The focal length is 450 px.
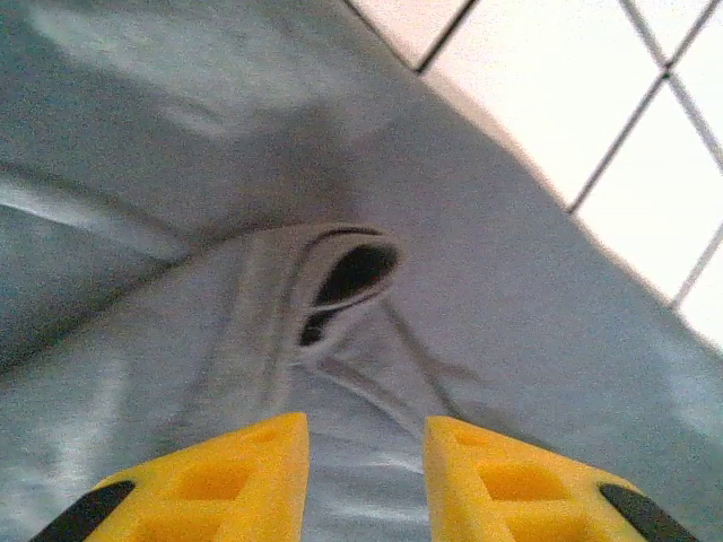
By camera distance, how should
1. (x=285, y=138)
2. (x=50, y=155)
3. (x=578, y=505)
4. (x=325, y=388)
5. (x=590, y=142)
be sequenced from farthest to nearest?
(x=590, y=142)
(x=325, y=388)
(x=285, y=138)
(x=50, y=155)
(x=578, y=505)

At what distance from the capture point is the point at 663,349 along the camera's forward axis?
0.25 meters

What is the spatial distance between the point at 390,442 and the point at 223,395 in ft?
0.25

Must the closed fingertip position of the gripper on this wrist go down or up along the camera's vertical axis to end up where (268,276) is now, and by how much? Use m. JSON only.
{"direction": "up", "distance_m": 0.033}

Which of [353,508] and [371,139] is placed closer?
[371,139]

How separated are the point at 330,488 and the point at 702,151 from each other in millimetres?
254

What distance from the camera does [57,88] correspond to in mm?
118

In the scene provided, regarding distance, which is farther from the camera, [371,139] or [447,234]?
[447,234]

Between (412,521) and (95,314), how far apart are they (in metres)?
0.16

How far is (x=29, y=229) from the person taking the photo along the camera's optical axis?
0.402 feet

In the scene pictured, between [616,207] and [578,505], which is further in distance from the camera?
[616,207]

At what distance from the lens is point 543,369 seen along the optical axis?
0.22m

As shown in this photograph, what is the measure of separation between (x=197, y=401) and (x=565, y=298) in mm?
171

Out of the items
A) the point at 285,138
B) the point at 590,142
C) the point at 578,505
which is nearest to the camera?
the point at 578,505

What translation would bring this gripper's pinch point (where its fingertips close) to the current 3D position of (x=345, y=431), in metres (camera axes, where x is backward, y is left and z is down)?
(-0.086, 0.007, 0.030)

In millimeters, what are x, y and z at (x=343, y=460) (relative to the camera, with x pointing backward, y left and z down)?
(-182, 6, 76)

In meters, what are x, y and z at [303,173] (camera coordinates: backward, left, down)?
(-0.152, 0.019, -0.034)

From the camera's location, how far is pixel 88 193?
0.13 meters

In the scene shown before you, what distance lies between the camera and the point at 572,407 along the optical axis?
232mm

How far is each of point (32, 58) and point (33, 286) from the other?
6.1cm

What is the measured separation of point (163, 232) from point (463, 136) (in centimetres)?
10.8

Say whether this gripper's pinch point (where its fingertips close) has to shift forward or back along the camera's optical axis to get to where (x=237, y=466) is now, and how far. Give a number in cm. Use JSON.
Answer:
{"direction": "back", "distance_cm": 2.3}

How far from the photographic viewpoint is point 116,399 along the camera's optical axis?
13.7 centimetres

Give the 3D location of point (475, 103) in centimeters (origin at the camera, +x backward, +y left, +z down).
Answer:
(-18.1, -4.7, -6.9)

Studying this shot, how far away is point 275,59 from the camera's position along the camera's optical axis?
0.13m

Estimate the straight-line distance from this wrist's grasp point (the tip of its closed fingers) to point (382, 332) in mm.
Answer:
81

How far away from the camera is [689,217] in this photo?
9.52 inches
